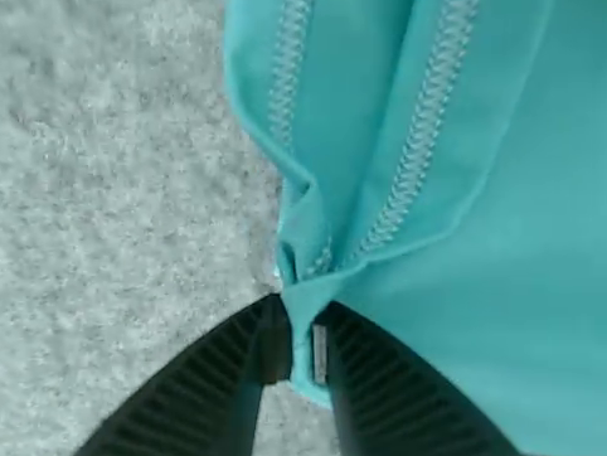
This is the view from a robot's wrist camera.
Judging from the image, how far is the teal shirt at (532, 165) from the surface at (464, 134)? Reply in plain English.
About 0.021 m, straight-line.
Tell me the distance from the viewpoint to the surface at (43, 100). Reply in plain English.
Approximately 0.145 m.
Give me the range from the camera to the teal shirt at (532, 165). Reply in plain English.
I'd say 0.142 m.
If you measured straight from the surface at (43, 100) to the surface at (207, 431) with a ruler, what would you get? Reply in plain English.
The distance is about 0.097 m.
